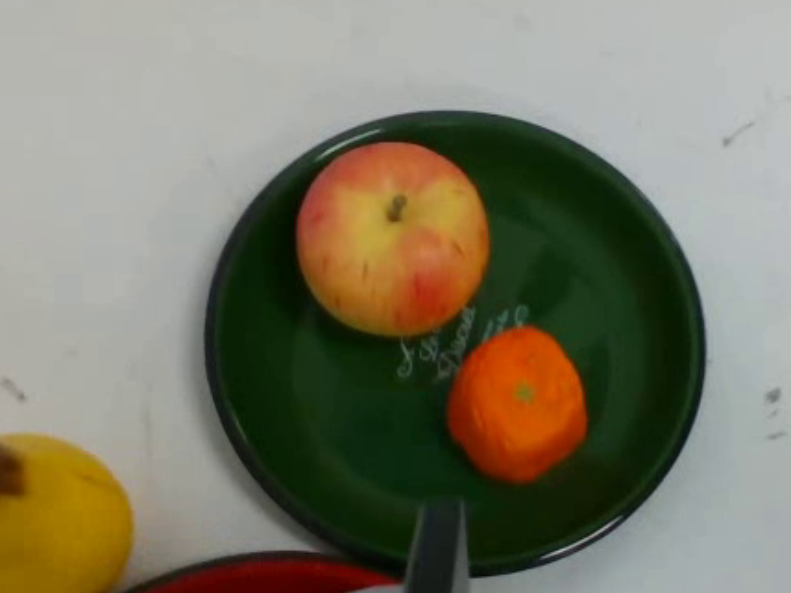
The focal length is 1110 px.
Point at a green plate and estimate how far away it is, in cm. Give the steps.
Location: (331, 411)
Endpoints: (208, 320), (703, 362)
Apparent span = sqrt((703 - 208)^2 + (362 - 320)^2) = 497 px
True span ≈ 21.8 cm
Distance from the camera = focal length * true span / apparent span = 1110 * 21.8 / 497 = 48.7 cm
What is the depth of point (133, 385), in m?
0.503
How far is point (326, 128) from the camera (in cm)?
55.9
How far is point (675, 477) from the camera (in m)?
0.518
